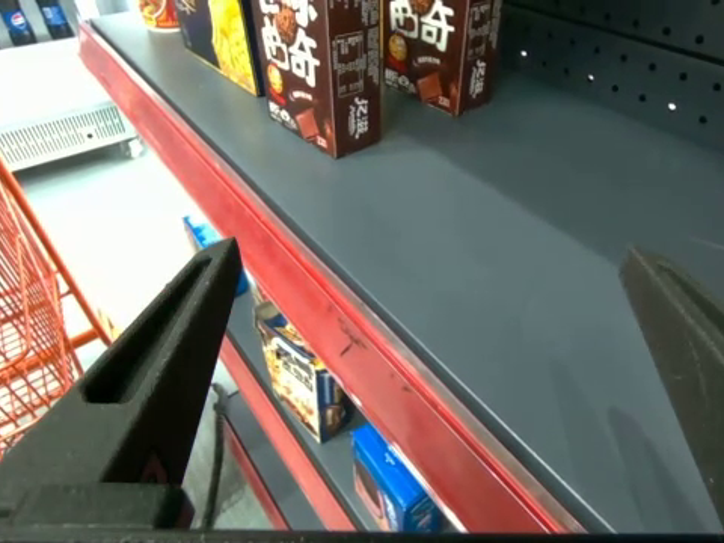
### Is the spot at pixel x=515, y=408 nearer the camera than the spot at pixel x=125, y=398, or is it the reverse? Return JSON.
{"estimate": "spot at pixel x=125, y=398"}

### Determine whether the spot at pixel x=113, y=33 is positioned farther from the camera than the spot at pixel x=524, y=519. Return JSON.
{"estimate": true}

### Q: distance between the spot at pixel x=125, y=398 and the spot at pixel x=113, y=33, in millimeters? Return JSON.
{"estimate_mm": 575}

